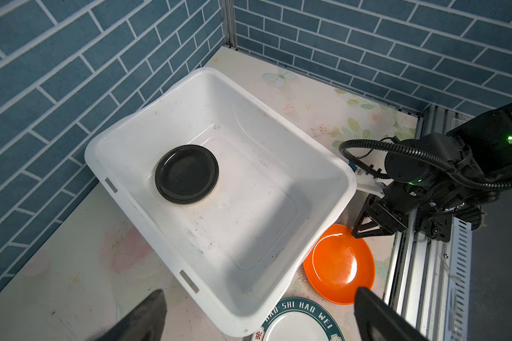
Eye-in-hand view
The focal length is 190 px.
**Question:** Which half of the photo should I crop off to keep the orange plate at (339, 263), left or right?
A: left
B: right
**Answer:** A

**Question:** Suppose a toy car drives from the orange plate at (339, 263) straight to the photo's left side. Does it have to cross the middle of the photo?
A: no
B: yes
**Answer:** B

